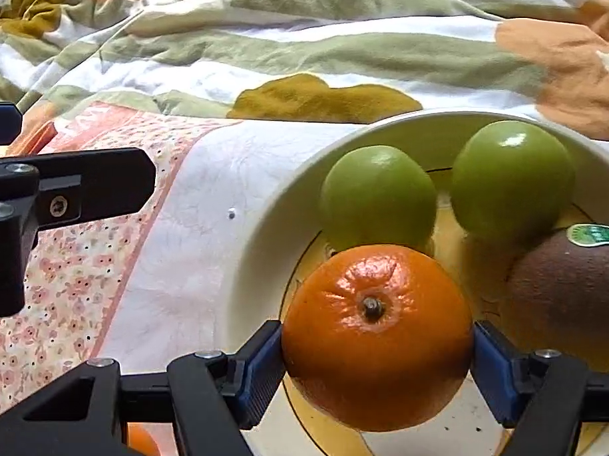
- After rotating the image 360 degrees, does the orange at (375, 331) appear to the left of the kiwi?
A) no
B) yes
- B
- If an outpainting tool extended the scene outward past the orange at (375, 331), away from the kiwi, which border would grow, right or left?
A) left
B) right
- A
